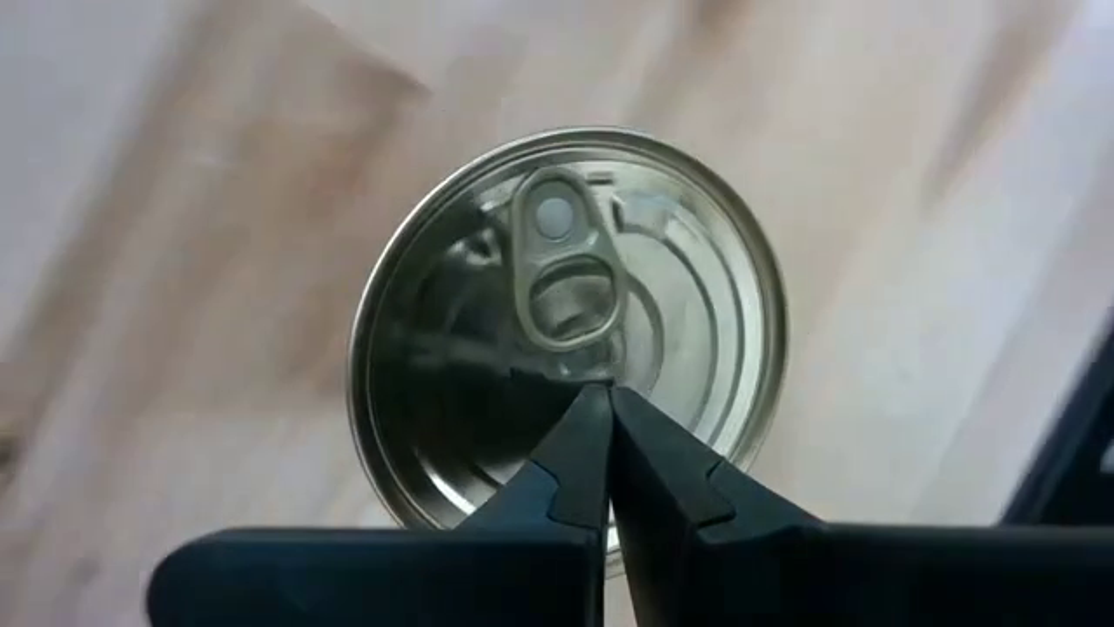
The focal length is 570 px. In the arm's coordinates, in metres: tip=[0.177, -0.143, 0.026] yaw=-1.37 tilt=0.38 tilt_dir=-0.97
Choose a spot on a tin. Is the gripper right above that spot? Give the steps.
Tin: pixel (564, 349)
Going straight down, the gripper lands at: (559, 373)
Gap right in the picture ≈ 0.001 m
Gap up in the picture ≈ 0.006 m
Picture right, in the arm's axes = (cos(yaw), sin(yaw)) = (cos(-1.37), sin(-1.37)) = (0.199, -0.980)
Picture up, in the arm's axes = (-sin(yaw), cos(yaw)) = (0.980, 0.199)
Move = gap right × picture right + gap up × picture up = 0.001 × (0.199, -0.980) + 0.006 × (0.980, 0.199) = (0.006, 0.000) m
Target = tip + move = (0.177, -0.143) + (0.006, 0.000) = (0.183, -0.143) m
Length of the move = √(0.006² + 0.000²) = 0.006 m
Lined up (within 0.02 m)? 0.006 < 0.02, so yes
